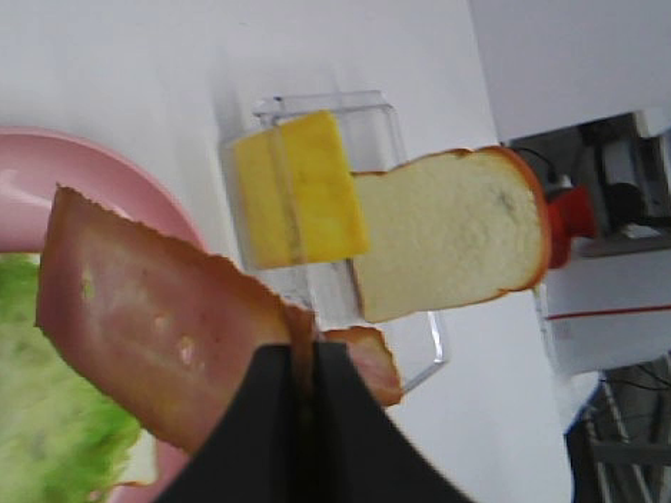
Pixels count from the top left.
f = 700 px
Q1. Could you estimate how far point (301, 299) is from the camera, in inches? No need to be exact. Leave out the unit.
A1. 16

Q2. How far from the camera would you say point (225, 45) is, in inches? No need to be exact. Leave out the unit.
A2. 17

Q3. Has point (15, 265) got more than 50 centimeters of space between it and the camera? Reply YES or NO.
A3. NO

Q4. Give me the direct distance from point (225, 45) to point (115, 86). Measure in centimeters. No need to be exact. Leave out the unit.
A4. 10

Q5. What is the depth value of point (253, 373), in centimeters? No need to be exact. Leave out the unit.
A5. 11

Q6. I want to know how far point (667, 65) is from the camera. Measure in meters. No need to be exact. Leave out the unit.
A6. 0.66

